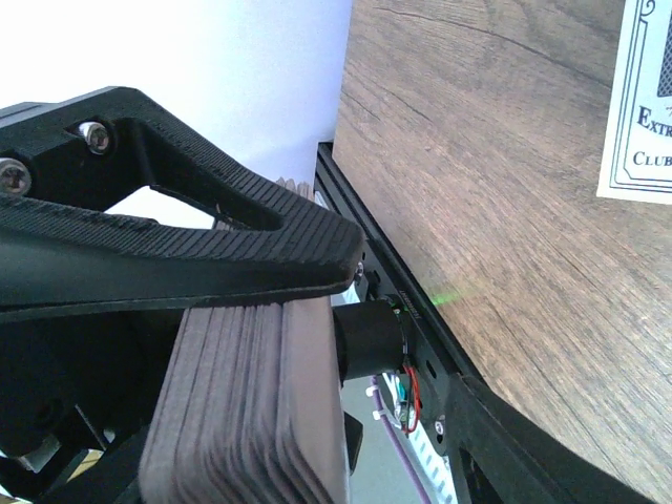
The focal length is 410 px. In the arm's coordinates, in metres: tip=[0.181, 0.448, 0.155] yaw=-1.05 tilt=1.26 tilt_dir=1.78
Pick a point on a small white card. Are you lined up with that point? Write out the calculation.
Small white card: at (635, 172)
Where the gripper would land if lowered straight down: right of the image
Offset right in the image: about -0.023 m
Offset up in the image: about 0.056 m
Image right, in the arm's axes = (cos(yaw), sin(yaw)) = (cos(-1.05), sin(-1.05)) = (0.498, -0.867)
Image up, in the arm's axes = (-sin(yaw), cos(yaw)) = (0.867, 0.498)
Move = offset right * image right + offset up * image up = -0.023 * (0.498, -0.867) + 0.056 * (0.867, 0.498) = (0.037, 0.048) m
Target = tip + move = (0.181, 0.448) + (0.037, 0.048) = (0.218, 0.496) m
Distance to move = sqrt(0.037^2 + 0.048^2) = 0.061 m
Lined up (within 0.02 m)? 0.061 >= 0.02, so no
